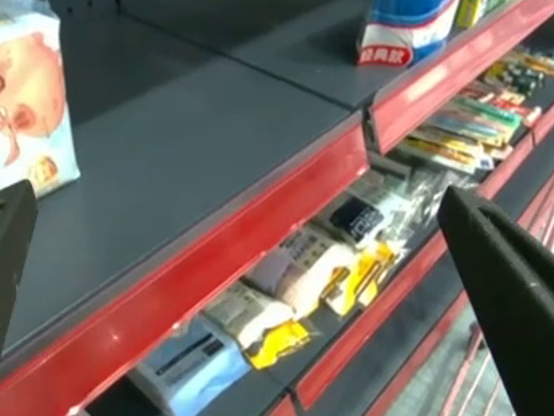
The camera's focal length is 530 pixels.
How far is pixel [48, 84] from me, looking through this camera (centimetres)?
27.7
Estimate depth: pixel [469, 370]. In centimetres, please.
131.0
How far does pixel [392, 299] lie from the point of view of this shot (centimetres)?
85.6
